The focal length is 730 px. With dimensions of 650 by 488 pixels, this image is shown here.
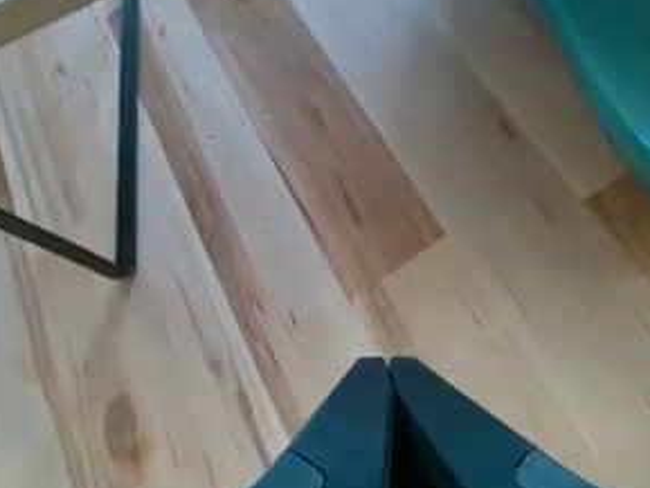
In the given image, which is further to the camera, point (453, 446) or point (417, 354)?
point (417, 354)

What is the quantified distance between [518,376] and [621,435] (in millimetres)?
36

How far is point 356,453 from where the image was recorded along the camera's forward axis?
7.3cm

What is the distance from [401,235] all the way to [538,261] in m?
0.053

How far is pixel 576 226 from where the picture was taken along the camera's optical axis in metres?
0.248

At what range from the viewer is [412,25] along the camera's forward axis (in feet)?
1.022

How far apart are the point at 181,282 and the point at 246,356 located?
0.166 feet

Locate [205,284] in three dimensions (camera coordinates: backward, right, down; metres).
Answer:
(-0.308, -0.050, 0.017)

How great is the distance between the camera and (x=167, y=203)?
335 millimetres

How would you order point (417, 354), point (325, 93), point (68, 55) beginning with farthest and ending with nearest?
point (68, 55), point (325, 93), point (417, 354)

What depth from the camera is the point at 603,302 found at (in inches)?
9.26

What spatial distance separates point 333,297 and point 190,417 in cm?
7.5

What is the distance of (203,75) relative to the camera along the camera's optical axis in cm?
35.6

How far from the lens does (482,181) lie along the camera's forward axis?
270 mm

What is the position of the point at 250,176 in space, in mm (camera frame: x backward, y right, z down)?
(-320, -32, -29)

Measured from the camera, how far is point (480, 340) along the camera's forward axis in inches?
9.77

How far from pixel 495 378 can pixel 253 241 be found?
117mm

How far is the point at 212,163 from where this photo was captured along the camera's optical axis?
33.2 centimetres

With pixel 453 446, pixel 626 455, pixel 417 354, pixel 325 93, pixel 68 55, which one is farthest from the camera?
pixel 68 55

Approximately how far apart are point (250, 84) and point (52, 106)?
129 millimetres

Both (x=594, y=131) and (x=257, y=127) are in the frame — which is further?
(x=257, y=127)

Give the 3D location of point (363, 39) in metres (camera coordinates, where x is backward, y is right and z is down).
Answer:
(-0.321, 0.017, -0.089)

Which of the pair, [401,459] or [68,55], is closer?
[401,459]
